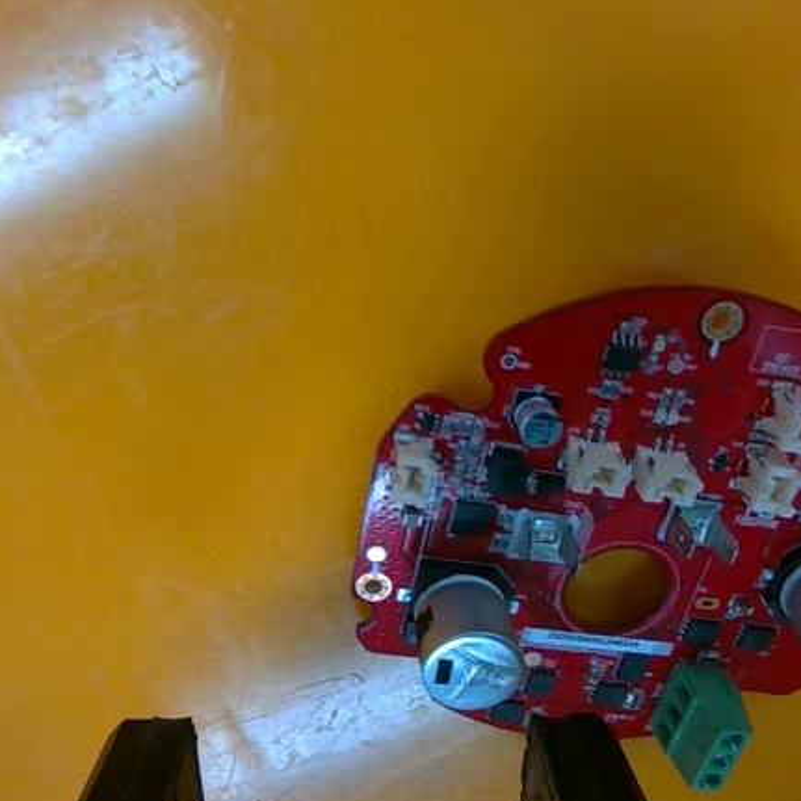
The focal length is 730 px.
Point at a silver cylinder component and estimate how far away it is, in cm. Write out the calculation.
Pixel: (469, 645)
Edges: (463, 577), (477, 709)
Apparent size = sqrt((477 - 463)^2 + (709 - 577)^2) = 133 px
True size ≈ 2.0 cm
Depth = focal length * true size / apparent size = 730 * 2.0 / 133 = 11.0 cm
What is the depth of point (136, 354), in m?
0.118
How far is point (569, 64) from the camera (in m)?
0.109
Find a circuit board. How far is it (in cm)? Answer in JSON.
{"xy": [701, 439], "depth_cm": 11.2}
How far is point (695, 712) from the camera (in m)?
0.127
